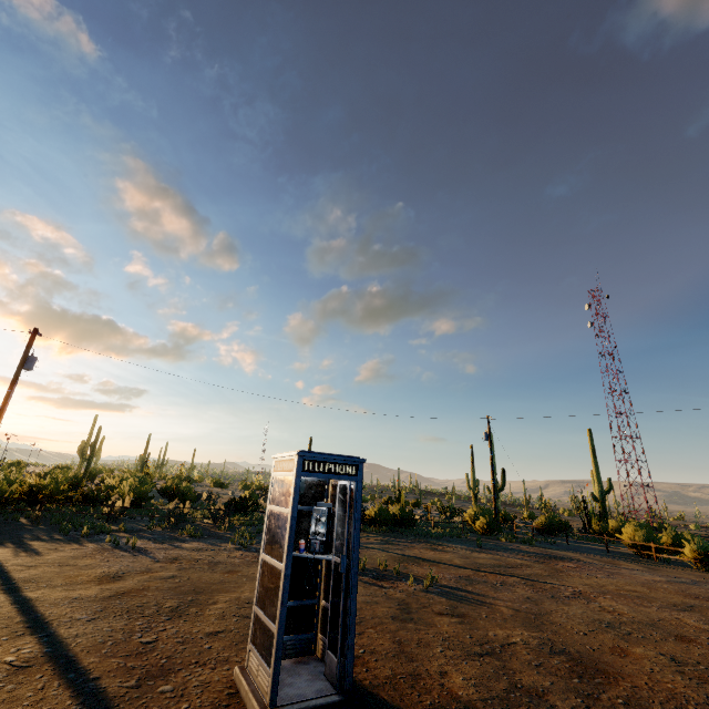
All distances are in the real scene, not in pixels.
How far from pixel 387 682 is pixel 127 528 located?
1466 centimetres

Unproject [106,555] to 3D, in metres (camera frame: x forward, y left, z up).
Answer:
(10.04, 7.01, -5.69)

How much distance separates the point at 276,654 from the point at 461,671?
290cm

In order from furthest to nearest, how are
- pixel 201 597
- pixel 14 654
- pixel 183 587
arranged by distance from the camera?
pixel 183 587
pixel 201 597
pixel 14 654

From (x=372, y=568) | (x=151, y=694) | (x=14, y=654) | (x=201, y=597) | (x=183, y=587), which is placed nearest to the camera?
(x=151, y=694)

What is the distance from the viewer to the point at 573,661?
5641mm

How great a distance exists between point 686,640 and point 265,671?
8195 millimetres

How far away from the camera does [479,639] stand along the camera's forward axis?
6215 millimetres

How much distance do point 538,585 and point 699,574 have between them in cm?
1193

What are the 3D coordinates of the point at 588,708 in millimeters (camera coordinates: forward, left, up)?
(4324, -2858, -4317)

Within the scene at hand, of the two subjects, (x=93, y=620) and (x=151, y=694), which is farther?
(x=93, y=620)

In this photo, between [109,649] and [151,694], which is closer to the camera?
[151,694]

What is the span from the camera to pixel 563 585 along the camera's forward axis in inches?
427

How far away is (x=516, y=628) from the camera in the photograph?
6941mm

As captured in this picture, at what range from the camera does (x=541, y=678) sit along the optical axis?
4.99 metres

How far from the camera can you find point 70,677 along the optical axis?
13.6ft

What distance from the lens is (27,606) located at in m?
6.05

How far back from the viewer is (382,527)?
22281 millimetres

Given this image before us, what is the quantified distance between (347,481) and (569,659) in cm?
487

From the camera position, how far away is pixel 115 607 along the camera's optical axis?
20.9 ft

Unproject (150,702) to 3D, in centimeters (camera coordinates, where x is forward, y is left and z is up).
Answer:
(384, 221, -377)

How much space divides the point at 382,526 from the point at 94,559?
53.8ft

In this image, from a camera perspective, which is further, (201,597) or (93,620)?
(201,597)
